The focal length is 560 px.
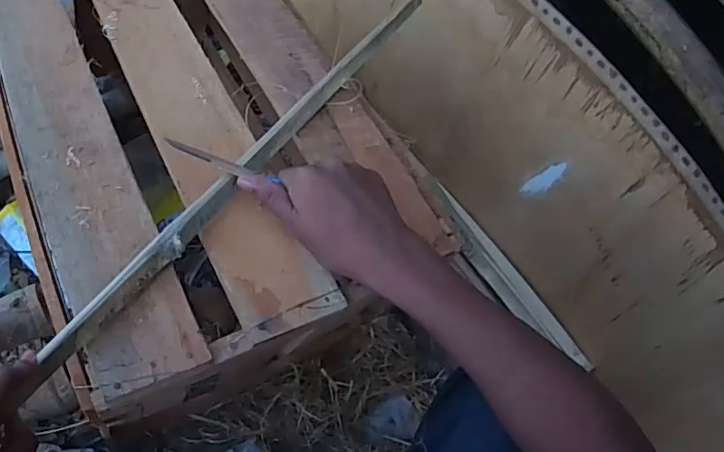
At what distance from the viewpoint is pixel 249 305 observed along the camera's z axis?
16.94 inches

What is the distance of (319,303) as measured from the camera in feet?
1.47

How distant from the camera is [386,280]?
409 mm

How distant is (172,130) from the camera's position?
482mm

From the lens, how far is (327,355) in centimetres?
77.6

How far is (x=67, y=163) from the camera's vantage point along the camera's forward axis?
423 millimetres

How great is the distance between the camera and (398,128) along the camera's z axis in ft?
3.06

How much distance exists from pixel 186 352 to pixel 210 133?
0.21 meters

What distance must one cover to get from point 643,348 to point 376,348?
15.34 inches

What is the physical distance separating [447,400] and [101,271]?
30.8cm

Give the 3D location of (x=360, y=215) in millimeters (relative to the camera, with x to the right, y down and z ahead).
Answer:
(-1, -8, 417)

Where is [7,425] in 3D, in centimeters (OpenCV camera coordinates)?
(-23.1, 14.2, 30.5)

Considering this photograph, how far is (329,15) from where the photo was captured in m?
0.93

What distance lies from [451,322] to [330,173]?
0.14 meters

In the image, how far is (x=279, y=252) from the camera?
45.8 centimetres

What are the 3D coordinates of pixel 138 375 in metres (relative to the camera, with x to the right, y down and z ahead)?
(-0.156, 0.110, 0.367)
